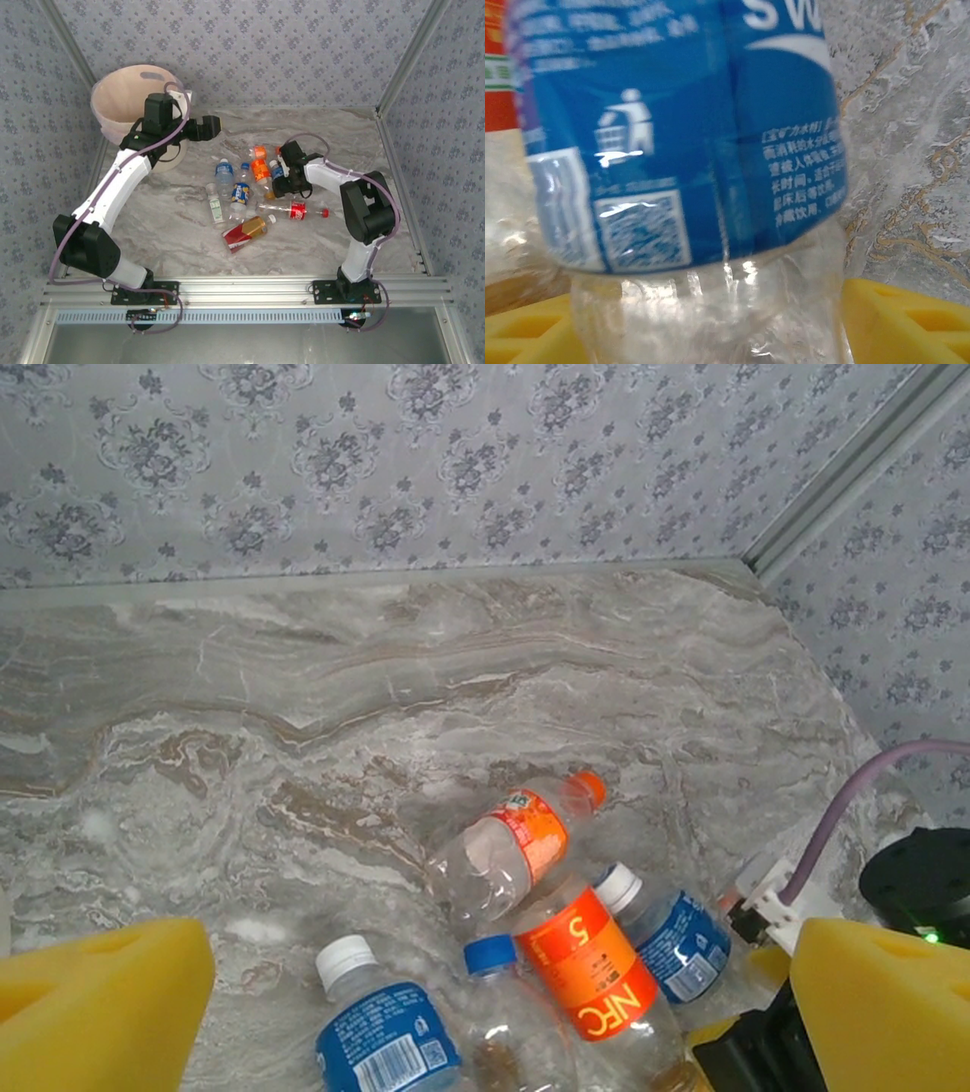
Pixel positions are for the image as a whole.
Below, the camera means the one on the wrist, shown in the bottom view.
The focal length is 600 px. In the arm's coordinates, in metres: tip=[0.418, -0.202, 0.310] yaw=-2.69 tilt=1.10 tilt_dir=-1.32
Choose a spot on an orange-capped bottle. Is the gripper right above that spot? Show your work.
Orange-capped bottle: at (515, 838)
Spot straight below the gripper: (306, 1089)
Error right in the picture ≈ 0.099 m
Error up in the picture ≈ 0.136 m
Picture right, in the arm's axes = (cos(yaw), sin(yaw)) = (cos(-2.69), sin(-2.69)) = (-0.900, -0.436)
Picture up, in the arm's axes = (-sin(yaw), cos(yaw)) = (0.436, -0.900)
Move = error right * picture right + error up * picture up = 0.099 * (-0.900, -0.436) + 0.136 * (0.436, -0.900) = (-0.030, -0.166) m
Goal = tip + move = (0.418, -0.202) + (-0.030, -0.166) = (0.388, -0.368) m
Distance to move = sqrt((-0.030)^2 + (-0.166)^2) = 0.169 m
Lined up (within 0.02 m)? 0.169 >= 0.02, so no
